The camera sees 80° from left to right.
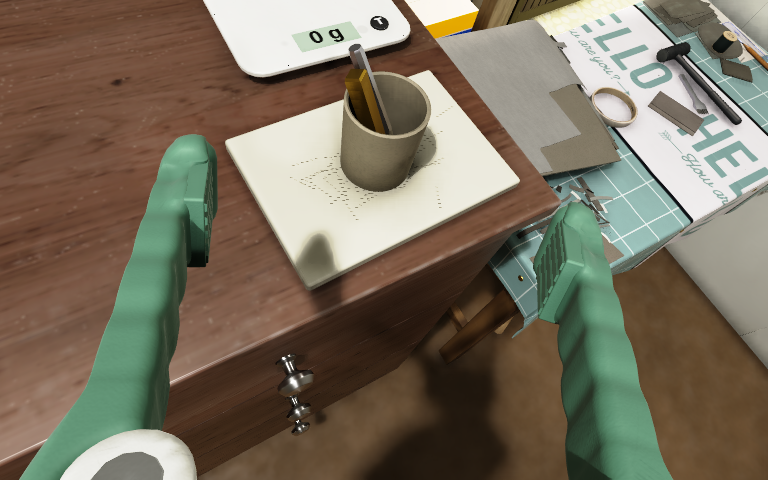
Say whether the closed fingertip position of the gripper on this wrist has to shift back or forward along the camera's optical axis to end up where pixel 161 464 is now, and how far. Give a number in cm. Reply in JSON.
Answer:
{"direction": "back", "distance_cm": 11.0}

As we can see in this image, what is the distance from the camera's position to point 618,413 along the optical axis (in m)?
0.10

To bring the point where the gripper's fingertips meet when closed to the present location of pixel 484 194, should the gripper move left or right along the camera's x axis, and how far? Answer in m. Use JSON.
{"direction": "right", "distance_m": 0.081}

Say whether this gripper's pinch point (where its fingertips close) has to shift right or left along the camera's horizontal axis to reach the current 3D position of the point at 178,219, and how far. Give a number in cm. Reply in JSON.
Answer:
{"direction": "left", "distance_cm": 5.7}

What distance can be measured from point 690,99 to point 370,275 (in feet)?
2.70

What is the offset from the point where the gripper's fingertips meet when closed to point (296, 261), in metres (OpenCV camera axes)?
(-0.062, 0.028, 0.141)

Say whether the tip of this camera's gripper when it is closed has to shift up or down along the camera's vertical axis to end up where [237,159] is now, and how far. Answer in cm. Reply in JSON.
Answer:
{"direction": "up", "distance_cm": 4.9}

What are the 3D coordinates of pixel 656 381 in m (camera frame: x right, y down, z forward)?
(0.699, 0.363, 1.170)

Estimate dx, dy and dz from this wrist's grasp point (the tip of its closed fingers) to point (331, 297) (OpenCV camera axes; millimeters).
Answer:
(-38, 54, 146)

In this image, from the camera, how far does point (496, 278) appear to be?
1237 mm

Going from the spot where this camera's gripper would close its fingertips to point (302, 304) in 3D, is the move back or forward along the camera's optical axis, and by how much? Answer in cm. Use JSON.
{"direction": "forward", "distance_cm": 14.0}

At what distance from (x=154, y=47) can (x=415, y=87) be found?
0.811 feet

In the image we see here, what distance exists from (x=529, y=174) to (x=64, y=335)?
14.43 inches

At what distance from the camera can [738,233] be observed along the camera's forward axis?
117.0 centimetres

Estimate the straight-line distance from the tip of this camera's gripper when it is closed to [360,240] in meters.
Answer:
0.16

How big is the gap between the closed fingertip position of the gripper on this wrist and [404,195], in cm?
18.2

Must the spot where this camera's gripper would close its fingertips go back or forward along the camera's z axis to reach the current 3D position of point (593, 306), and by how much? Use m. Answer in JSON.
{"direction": "back", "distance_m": 0.050}

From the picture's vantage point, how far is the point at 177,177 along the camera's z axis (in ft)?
0.47

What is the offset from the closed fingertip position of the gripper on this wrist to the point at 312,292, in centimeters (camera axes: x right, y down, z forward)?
(-5.1, 5.0, 14.5)

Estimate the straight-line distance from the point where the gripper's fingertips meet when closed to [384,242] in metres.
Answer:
0.16
